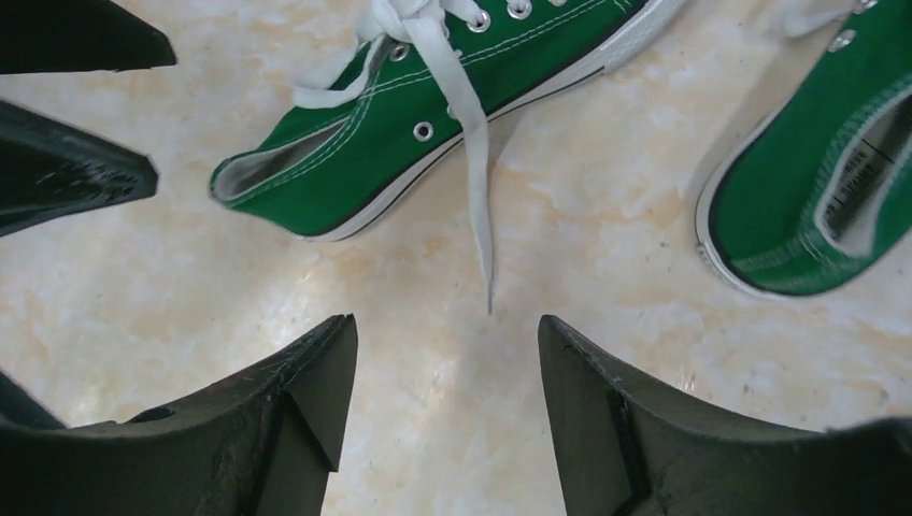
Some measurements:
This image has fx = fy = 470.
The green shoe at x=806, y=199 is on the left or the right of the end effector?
right

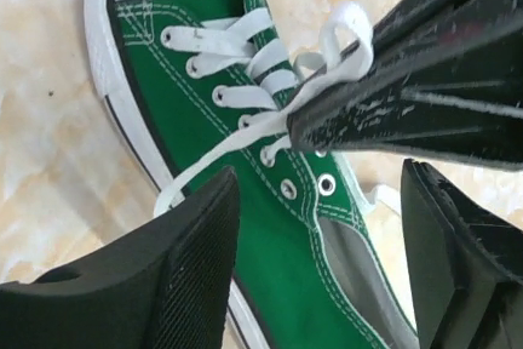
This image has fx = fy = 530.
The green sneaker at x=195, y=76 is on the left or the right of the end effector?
left

